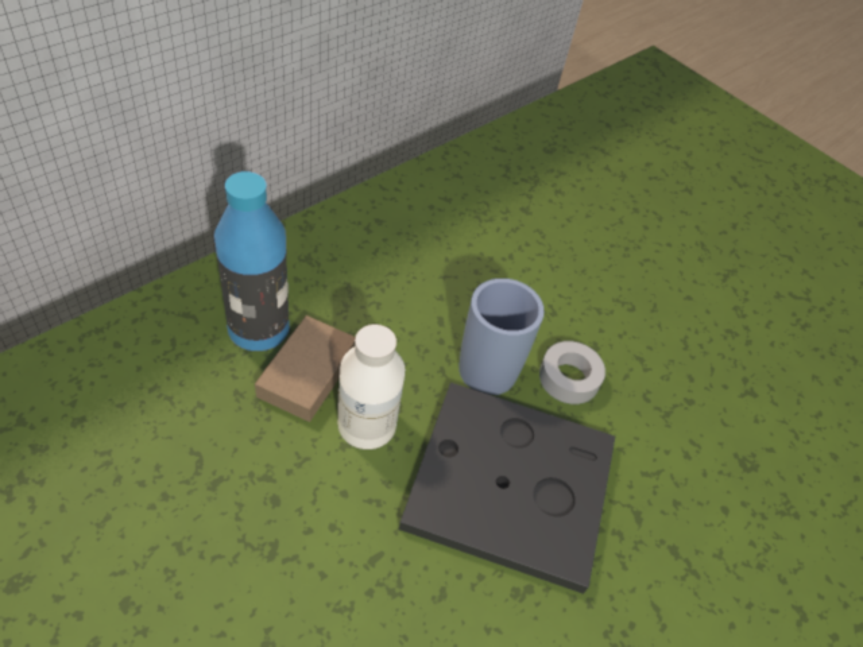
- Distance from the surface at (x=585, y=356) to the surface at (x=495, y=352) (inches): 4.5 inches
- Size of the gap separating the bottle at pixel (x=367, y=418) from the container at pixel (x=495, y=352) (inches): 2.8 inches
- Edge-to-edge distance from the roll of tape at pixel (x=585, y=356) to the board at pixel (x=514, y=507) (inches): 1.1 inches
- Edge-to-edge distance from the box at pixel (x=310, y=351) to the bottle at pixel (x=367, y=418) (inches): 0.7 inches
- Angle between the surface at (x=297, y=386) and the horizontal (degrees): 0 deg
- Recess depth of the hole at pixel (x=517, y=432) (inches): 0.2 inches
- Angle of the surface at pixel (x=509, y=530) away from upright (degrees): 90 deg
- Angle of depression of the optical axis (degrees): 51 deg
